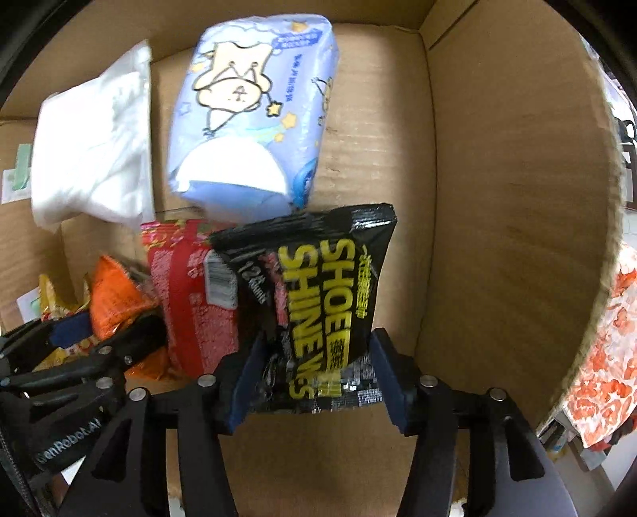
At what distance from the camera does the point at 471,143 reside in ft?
0.265

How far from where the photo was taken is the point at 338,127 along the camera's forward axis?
10.5 centimetres

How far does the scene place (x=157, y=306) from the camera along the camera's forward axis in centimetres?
10.5

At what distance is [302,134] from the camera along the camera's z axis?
0.078m

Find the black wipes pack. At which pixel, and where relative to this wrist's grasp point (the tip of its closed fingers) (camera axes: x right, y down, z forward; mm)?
(319, 302), offset (0, -24, -36)

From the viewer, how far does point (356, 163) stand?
0.363 ft

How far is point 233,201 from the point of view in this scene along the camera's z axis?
0.087m

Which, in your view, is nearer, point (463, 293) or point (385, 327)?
point (463, 293)

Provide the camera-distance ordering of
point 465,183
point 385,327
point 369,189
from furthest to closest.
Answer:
point 385,327 > point 369,189 > point 465,183

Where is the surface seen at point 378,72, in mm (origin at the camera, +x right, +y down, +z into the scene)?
(32, -101, 93)

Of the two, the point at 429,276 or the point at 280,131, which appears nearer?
the point at 280,131

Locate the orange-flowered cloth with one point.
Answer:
[601,358]

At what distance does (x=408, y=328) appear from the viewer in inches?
5.30

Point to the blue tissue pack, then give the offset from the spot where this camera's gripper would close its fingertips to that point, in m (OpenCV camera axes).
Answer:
(247, 119), offset (-0.027, -0.091, -0.054)

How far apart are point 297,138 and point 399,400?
97 millimetres

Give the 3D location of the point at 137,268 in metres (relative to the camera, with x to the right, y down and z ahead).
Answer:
(-0.123, 0.000, 0.135)

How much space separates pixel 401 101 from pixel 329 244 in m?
0.086

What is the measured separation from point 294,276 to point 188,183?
0.058 m

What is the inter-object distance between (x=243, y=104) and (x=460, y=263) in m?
0.116

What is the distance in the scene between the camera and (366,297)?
0.098 m
